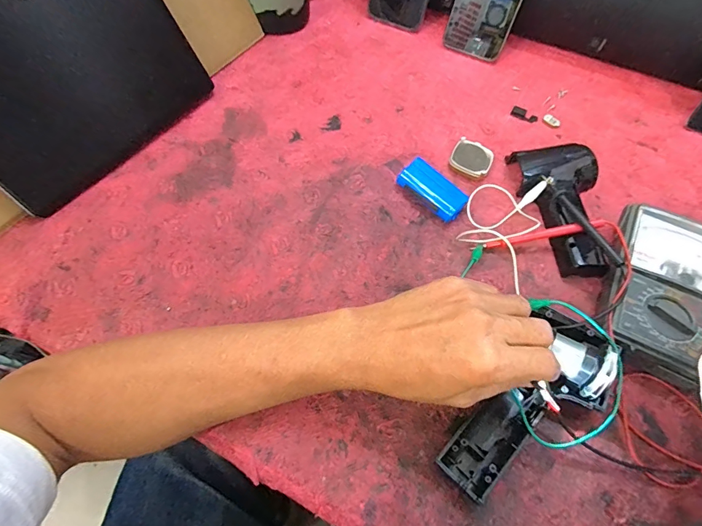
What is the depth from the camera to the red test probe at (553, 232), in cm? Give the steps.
Edges: (483, 245), (608, 222)
Actual size across the line of sight: about 11.9 cm
Apparent size = sqrt((608 - 483)^2 + (245 - 222)^2) = 127 px
Focal length: about 410 px
Depth = focal length * actual size / apparent size = 410 * 11.9 / 127 = 38.4 cm
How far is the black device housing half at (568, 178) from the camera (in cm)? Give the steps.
Edges: (548, 147), (567, 277)
Actual size across the line of sight: about 12.9 cm
Apparent size = sqrt((567 - 548)^2 + (277 - 147)^2) = 131 px
Depth = focal length * actual size / apparent size = 410 * 12.9 / 131 = 40.4 cm
